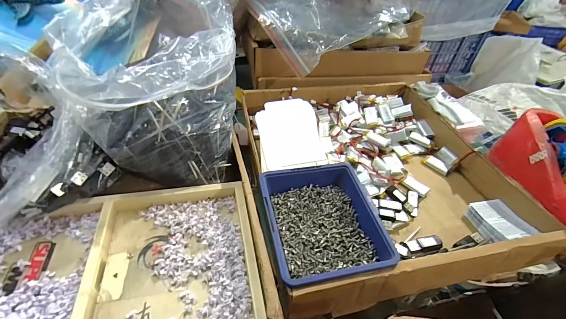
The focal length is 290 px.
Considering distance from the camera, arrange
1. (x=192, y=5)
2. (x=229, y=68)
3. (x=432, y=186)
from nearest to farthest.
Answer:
1. (x=229, y=68)
2. (x=192, y=5)
3. (x=432, y=186)

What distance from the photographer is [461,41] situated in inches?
57.92

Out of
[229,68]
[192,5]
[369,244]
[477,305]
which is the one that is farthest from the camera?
[477,305]

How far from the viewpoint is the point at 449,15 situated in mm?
1321

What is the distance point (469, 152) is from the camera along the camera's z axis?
0.451 metres

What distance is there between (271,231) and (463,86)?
1795mm

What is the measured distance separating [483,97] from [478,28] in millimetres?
532

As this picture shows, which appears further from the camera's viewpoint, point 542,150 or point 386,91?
point 386,91

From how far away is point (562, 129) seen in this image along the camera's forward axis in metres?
0.396

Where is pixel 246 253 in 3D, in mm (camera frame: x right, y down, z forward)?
(-40, 103, 312)

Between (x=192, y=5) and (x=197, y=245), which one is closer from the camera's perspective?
(x=197, y=245)

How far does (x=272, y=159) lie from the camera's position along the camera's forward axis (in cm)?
42.1

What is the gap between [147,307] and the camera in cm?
27.9

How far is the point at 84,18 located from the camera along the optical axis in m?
0.333

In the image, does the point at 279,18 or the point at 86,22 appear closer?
the point at 86,22

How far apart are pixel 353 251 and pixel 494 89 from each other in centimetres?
123.7

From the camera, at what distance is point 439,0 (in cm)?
124.2

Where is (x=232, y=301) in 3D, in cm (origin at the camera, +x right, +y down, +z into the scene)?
(-5.0, 14.1, 28.2)

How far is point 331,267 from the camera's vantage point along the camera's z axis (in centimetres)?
29.7

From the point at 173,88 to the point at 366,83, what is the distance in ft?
1.342

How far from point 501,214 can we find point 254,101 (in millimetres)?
418

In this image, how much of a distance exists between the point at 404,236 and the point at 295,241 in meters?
0.158

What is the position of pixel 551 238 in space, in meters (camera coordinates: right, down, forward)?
(0.305, 0.089, 0.324)
